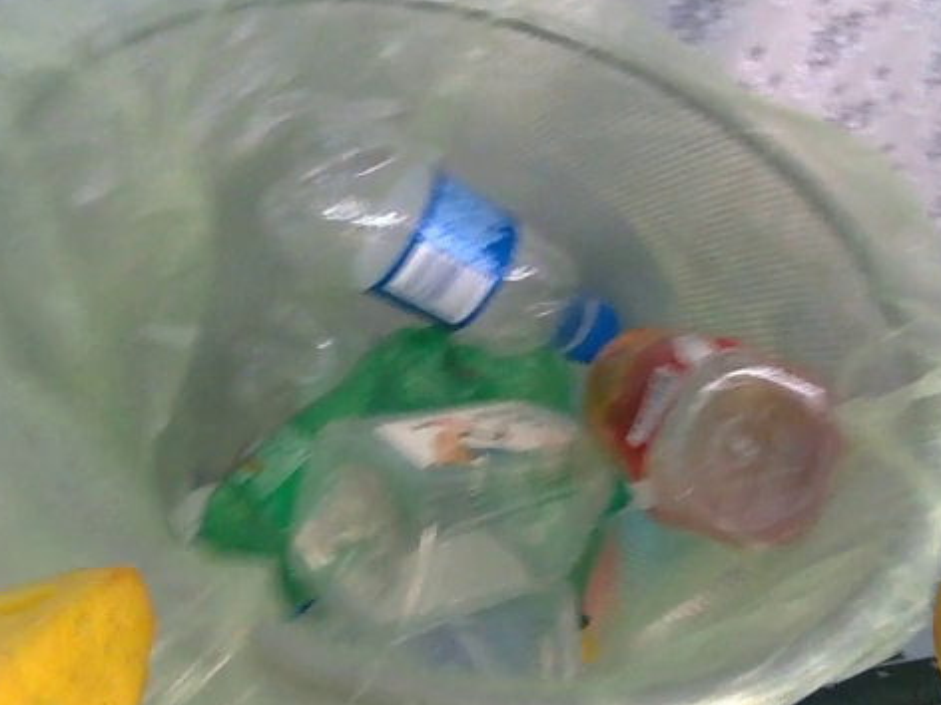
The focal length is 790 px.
- If the red-labelled bottle @ (x=724, y=441) were nudged toward the picture's centre line, which way would it travel, left or right?
= left
- With one ping from a sonar on the camera, would it pick up the echo off the blue cap @ (x=591, y=321) before the one off the red-labelled bottle @ (x=724, y=441)?
= no
- In a depth image where larger numbers mean farther from the camera, which would have the larger value, the red-labelled bottle @ (x=724, y=441) or the blue cap @ (x=591, y=321)?
= the blue cap
- Suppose the red-labelled bottle @ (x=724, y=441) was the goal and the gripper had been traveling to the right as the camera sees it. Has it overshot or stopped short?
= stopped short
